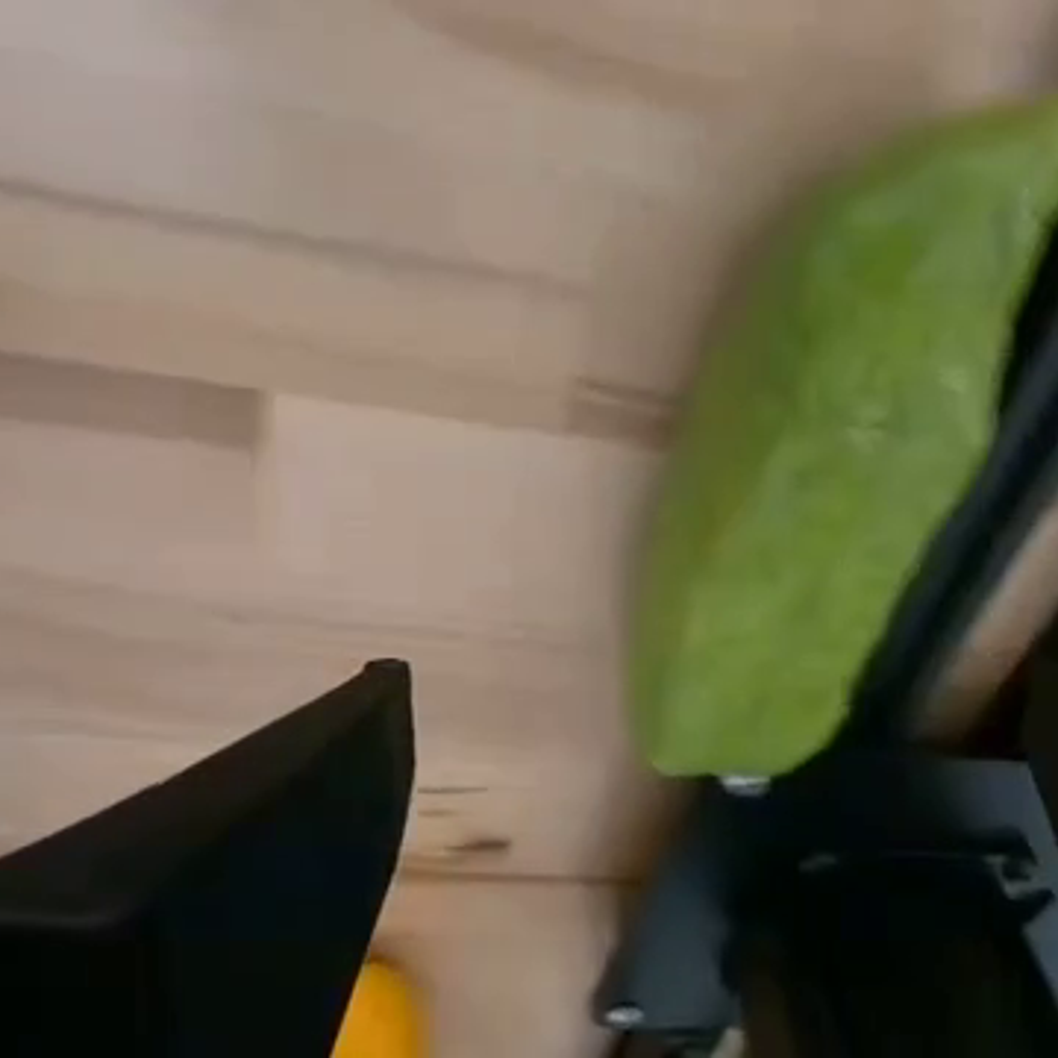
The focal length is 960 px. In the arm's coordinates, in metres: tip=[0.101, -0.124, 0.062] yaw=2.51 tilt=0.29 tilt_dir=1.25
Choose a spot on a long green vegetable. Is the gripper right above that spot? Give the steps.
Long green vegetable: pixel (844, 442)
Where the gripper would land: (664, 381)
Offset right in the image ≈ 0.023 m
Offset up in the image ≈ 0.008 m (as if seen from straight overhead; perspective puts the point's pixel below the landing spot)
Image right, in the arm's axes = (cos(yaw), sin(yaw)) = (cos(2.51), sin(2.51)) = (-0.807, 0.590)
Image up, in the arm's axes = (-sin(yaw), cos(yaw)) = (-0.590, -0.807)
Move = offset right × image right + offset up × image up = 0.023 × (-0.807, 0.590) + 0.008 × (-0.590, -0.807) = (-0.023, 0.007) m
Goal = tip + move = (0.101, -0.124) + (-0.023, 0.007) = (0.078, -0.117) m
Distance to move = √((-0.023)² + 0.007²) = 0.024 m
Lined up (within 0.02 m)? 0.024 ≥ 0.02, so no
